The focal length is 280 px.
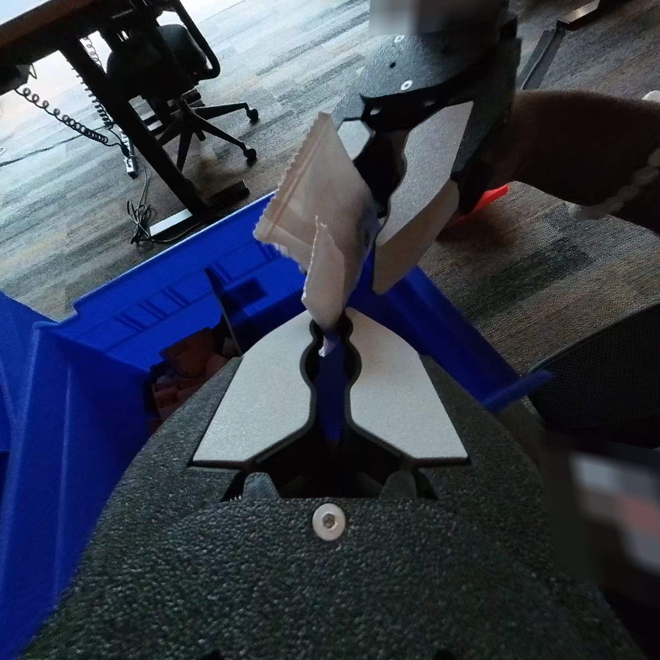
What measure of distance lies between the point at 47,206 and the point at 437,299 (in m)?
2.65

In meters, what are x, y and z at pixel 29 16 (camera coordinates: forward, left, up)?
(0.760, 0.826, 0.861)

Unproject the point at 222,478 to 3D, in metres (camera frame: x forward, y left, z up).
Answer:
(0.061, 0.024, -0.033)

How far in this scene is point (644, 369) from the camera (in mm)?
259

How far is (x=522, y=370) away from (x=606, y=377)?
26.42 inches

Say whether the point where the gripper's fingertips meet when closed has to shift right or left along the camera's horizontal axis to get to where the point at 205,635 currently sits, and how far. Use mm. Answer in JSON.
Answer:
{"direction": "left", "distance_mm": 17}

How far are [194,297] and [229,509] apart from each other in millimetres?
243

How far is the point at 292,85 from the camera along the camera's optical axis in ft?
5.96

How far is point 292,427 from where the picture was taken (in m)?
0.07

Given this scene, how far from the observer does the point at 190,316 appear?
27.4 centimetres

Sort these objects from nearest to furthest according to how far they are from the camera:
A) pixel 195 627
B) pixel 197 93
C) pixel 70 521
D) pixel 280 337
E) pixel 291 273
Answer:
1. pixel 195 627
2. pixel 280 337
3. pixel 70 521
4. pixel 291 273
5. pixel 197 93

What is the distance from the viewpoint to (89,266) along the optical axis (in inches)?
58.74

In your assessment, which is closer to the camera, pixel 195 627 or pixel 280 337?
pixel 195 627

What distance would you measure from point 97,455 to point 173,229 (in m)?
1.54

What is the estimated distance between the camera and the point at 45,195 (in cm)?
189.4

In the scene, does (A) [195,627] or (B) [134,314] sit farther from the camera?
(B) [134,314]

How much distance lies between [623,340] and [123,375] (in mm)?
490

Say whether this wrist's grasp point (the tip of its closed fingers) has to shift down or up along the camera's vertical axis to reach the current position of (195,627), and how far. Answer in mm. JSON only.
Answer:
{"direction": "down", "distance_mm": 51}

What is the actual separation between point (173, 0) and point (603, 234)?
184.3cm

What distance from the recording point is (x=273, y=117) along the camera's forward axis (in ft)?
5.61

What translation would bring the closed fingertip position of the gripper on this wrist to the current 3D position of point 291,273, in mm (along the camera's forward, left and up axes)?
(143, 40, 50)

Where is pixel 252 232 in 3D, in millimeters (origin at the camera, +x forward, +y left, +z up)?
(239, 67, 84)

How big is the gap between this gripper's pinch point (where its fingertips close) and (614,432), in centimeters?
29.6

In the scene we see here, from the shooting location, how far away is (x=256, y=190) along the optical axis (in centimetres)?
145.9

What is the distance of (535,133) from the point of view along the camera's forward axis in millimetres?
185

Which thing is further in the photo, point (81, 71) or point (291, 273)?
point (81, 71)

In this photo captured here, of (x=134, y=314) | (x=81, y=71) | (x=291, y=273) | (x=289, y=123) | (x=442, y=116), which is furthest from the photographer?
(x=289, y=123)
